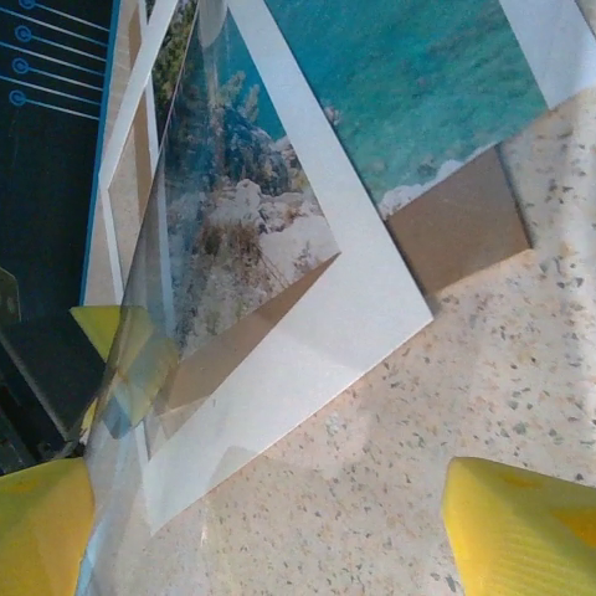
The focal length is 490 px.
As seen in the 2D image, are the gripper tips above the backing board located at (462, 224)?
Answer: No.
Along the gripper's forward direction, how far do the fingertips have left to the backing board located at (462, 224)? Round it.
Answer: 0.09 m or so.
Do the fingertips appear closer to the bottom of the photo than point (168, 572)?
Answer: No.
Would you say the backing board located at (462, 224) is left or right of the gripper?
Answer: Looks like right.
